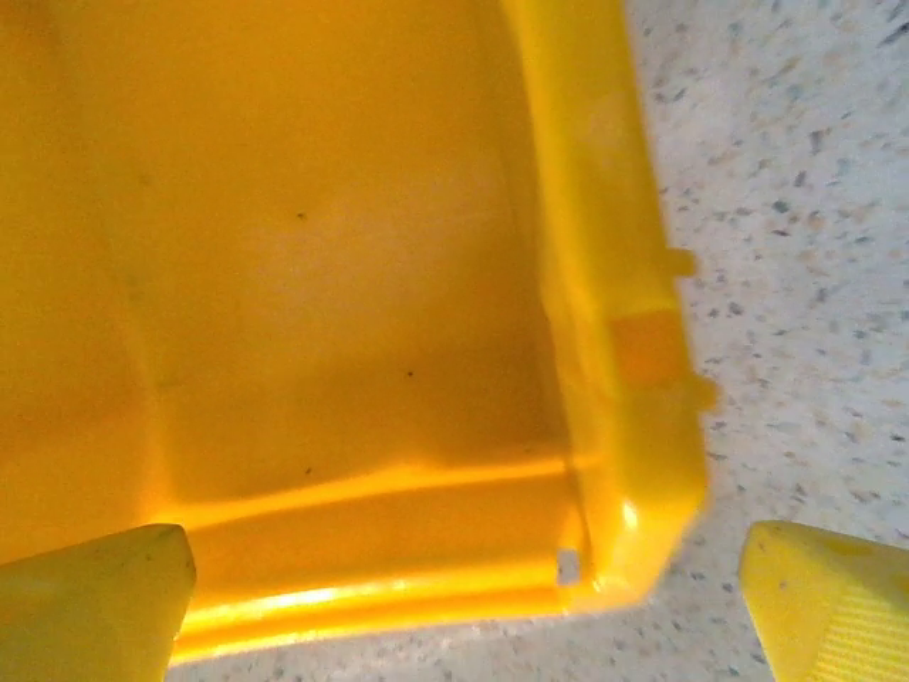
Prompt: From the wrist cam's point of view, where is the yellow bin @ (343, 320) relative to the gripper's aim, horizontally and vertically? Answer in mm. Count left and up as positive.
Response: 29, 19

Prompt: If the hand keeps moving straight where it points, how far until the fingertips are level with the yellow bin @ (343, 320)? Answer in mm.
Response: 54

